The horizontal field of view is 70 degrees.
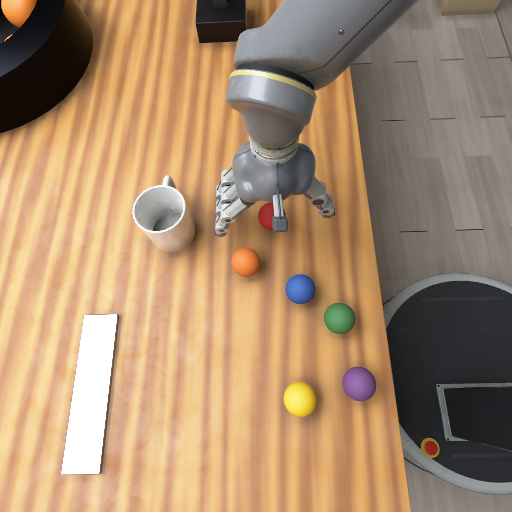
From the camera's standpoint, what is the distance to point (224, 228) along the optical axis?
1.934ft

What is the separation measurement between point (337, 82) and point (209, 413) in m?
0.70

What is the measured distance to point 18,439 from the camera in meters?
0.57

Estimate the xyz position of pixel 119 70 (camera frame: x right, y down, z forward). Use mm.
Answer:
(-307, -418, 825)

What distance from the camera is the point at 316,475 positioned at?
53.7 cm

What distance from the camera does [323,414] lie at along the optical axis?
0.56 metres

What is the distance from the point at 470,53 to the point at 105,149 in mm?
1856

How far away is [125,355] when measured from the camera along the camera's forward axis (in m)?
0.61

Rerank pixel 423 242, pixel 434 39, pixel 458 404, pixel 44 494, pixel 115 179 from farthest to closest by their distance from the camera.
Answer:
pixel 434 39 → pixel 423 242 → pixel 458 404 → pixel 115 179 → pixel 44 494

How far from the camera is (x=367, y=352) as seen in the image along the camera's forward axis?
594 millimetres

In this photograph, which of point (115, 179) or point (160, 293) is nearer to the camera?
point (160, 293)

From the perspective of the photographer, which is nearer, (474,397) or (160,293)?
(160,293)

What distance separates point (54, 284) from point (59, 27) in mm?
515

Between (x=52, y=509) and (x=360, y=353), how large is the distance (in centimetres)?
51.6

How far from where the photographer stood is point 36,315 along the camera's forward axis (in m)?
0.64

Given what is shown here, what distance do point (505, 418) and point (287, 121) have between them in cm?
76.0

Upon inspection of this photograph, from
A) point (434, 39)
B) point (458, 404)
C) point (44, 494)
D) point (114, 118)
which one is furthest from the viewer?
point (434, 39)

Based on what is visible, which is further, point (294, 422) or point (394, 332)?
point (394, 332)

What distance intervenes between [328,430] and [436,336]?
663mm

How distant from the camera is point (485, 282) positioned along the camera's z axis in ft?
3.68

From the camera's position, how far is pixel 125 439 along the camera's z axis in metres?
0.56

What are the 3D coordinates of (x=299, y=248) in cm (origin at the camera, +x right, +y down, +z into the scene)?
(7.8, -1.4, 66.1)

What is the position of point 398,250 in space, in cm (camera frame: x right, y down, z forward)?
(56.1, -2.2, 144.3)
